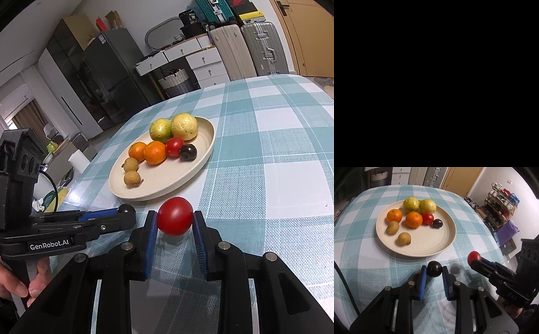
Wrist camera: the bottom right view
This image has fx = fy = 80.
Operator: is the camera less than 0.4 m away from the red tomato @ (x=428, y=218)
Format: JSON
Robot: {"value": true}
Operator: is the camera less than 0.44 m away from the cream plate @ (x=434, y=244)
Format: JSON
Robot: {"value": true}
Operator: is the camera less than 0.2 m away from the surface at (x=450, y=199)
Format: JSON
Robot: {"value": false}
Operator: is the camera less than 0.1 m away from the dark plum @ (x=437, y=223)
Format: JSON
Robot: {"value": false}
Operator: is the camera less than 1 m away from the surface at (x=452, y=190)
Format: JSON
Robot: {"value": false}
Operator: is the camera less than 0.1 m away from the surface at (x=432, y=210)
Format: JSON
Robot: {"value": false}
